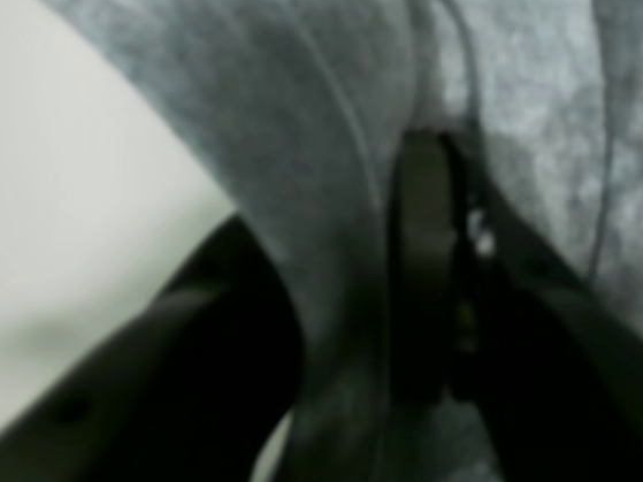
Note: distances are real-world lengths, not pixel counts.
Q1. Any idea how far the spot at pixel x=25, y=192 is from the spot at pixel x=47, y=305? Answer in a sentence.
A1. The Euclidean distance from the spot at pixel x=25, y=192 to the spot at pixel x=47, y=305 measures 3.3cm.

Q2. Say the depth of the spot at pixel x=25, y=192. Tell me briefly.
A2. The spot at pixel x=25, y=192 is at a depth of 15.1cm.

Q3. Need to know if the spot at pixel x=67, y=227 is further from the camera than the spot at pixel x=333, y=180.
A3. yes

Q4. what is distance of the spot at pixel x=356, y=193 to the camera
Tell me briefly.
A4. The camera depth at the spot at pixel x=356, y=193 is 10.1cm.

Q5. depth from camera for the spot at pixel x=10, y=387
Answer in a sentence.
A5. Judging by eye, the spot at pixel x=10, y=387 is 19.0cm from the camera.

